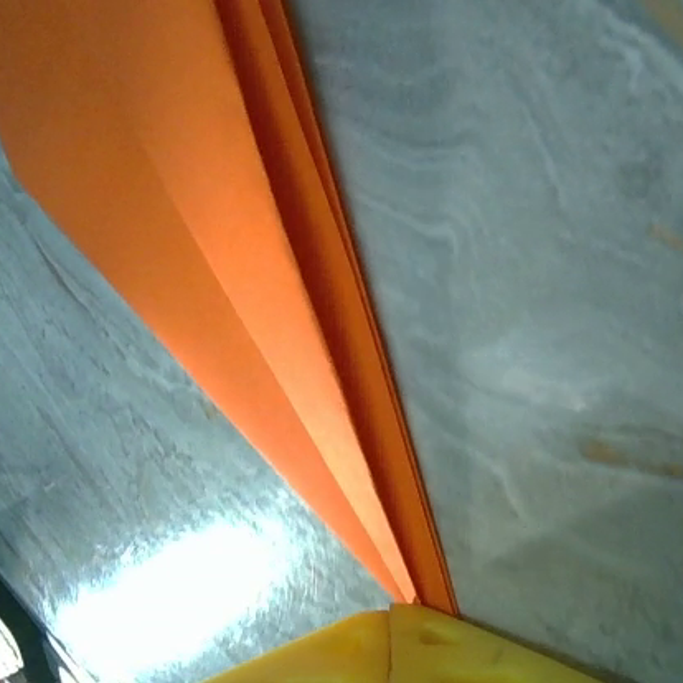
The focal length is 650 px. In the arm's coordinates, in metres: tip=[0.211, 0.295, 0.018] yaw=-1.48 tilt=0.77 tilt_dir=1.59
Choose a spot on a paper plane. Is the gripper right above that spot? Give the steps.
Paper plane: at (185, 216)
Spot straight below the gripper: (410, 625)
Offset right in the image ≈ -0.044 m
Offset up in the image ≈ 0.056 m
Image right, in the arm's axes = (cos(yaw), sin(yaw)) = (cos(-1.48), sin(-1.48)) = (0.091, -0.996)
Image up, in the arm's axes = (-sin(yaw), cos(yaw)) = (0.996, 0.091)
Move = offset right · image right + offset up · image up = -0.044 · (0.091, -0.996) + 0.056 · (0.996, 0.091) = (0.052, 0.049) m
New position = tip + move = (0.211, 0.295) + (0.052, 0.049) = (0.263, 0.344) m
Length of the move = √(0.052² + 0.049²) = 0.071 m
Lined up (within 0.02 m)? 0.071 ≥ 0.02, so no
